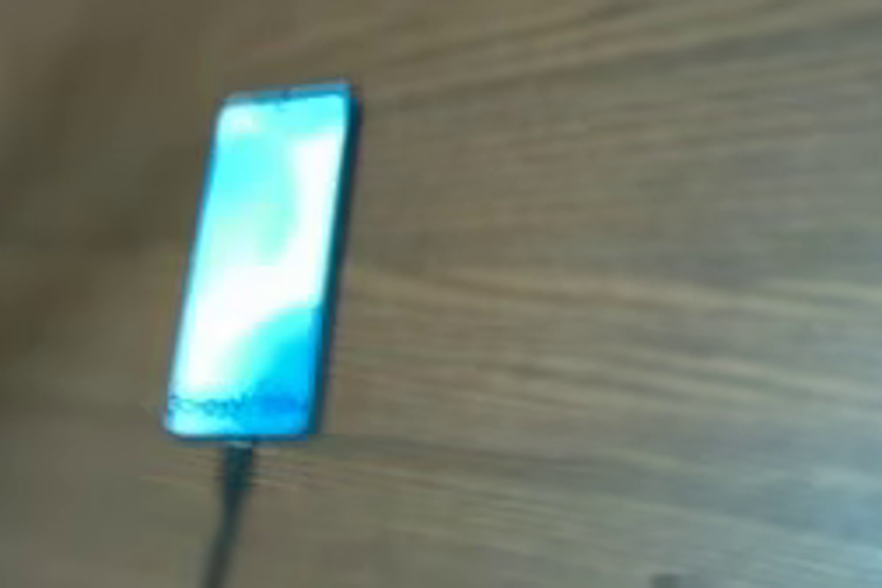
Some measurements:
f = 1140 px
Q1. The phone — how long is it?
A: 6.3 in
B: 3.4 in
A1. A

